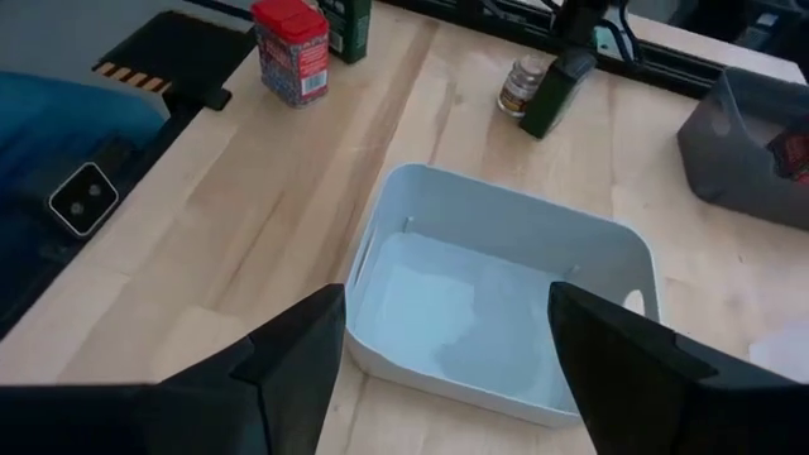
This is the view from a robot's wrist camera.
- Left or right: which lateral move takes the gripper away from the red boxy spice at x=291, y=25?
- right
- Does the white bin at x=470, y=244 lie to the left of the gripper?
- no
- With this view, which vertical direction should the gripper go to avoid bumping into the red boxy spice?
- down
- To reach the white bin at x=470, y=244, which vertical direction in the picture must the red boxy spice travel?
- down
